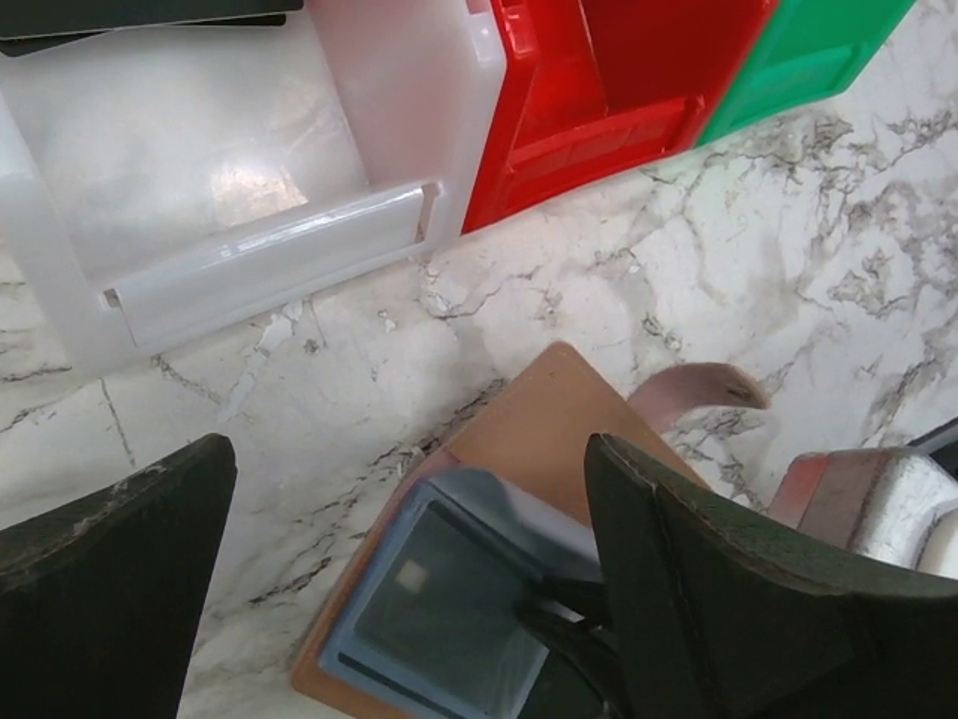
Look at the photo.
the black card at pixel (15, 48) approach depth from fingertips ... 10 cm.
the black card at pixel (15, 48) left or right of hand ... Left.
